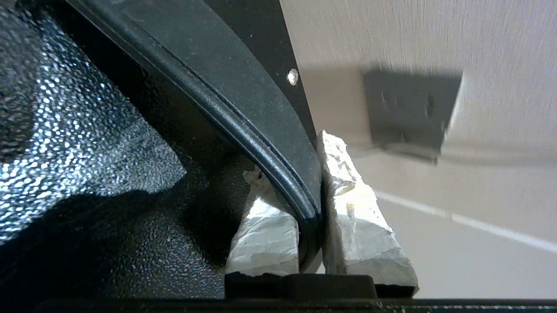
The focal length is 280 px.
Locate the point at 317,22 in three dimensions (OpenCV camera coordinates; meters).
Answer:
(0.034, -0.123, 0.254)

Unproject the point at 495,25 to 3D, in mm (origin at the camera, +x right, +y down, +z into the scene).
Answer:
(151, -93, 196)

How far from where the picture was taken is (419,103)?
11.48 inches

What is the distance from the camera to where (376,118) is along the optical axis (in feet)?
1.13

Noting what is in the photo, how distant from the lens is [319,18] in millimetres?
249

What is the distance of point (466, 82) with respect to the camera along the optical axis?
0.24 meters

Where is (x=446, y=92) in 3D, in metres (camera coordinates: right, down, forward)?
(0.157, -0.062, 0.264)

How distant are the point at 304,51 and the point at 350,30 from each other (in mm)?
61

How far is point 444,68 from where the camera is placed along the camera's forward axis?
0.794 ft

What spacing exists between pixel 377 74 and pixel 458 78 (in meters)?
0.07

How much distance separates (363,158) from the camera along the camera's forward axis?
430mm

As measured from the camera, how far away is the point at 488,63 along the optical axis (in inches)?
8.68

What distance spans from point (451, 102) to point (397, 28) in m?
0.10

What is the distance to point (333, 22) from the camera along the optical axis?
0.809 feet

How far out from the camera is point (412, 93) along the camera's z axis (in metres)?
0.28
